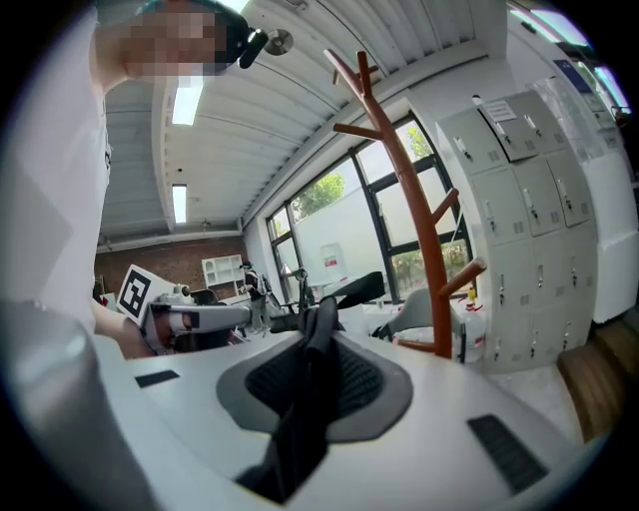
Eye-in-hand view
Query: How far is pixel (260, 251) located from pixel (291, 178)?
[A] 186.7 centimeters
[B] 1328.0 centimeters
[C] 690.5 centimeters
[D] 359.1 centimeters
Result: A
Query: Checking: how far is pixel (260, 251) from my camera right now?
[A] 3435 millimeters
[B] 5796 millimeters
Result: A
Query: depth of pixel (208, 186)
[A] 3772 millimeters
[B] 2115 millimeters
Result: B
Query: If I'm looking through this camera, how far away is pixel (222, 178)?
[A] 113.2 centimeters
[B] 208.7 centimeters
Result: B
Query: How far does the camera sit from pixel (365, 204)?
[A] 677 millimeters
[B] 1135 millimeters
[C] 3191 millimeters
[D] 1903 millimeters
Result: D
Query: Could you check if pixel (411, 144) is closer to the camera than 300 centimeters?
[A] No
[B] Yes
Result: B
